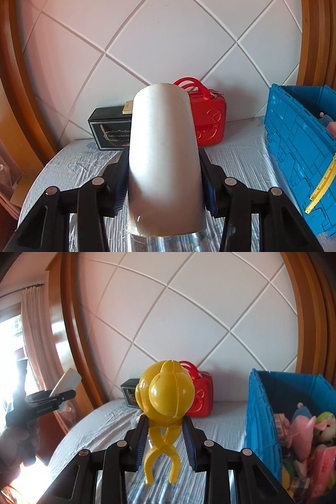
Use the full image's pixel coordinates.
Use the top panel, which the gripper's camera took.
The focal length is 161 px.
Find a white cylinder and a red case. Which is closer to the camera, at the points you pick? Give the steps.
White cylinder: pixel (164, 157), depth ≈ 8.1 cm
Red case: pixel (212, 121), depth ≈ 62.2 cm
Comparison: 8.1 < 62.2
Answer: white cylinder
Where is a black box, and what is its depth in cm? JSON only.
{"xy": [107, 131], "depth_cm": 68.4}
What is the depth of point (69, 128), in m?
0.821
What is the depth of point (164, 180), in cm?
7.5
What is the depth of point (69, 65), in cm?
66.1
